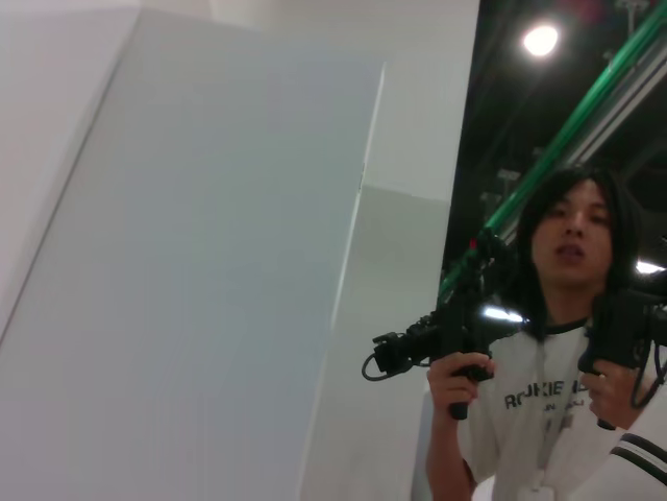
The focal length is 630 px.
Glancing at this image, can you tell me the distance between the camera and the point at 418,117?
214.5cm

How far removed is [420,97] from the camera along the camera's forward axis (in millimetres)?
2179

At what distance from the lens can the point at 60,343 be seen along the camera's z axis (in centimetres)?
75.4

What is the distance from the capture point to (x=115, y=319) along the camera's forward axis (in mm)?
772

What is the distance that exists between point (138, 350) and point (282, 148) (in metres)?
0.334

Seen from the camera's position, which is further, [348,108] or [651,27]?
[651,27]

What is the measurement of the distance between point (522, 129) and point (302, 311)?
3471 mm

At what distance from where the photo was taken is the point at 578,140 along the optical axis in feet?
9.770

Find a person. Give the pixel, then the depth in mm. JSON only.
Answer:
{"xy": [552, 344], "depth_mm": 1031}

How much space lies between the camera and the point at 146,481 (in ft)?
2.351

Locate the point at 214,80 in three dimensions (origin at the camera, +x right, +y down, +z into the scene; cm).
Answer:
(-16.3, -25.0, 92.2)

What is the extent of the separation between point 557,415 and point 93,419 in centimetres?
66.2

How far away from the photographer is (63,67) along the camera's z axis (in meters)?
0.770

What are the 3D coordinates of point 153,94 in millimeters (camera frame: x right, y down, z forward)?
(-245, -225, 902)

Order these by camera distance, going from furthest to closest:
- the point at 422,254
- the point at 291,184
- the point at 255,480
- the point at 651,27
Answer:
the point at 651,27
the point at 422,254
the point at 291,184
the point at 255,480

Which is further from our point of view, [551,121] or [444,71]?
[551,121]

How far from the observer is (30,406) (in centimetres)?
72.6

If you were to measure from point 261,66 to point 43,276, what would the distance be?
1.389 ft
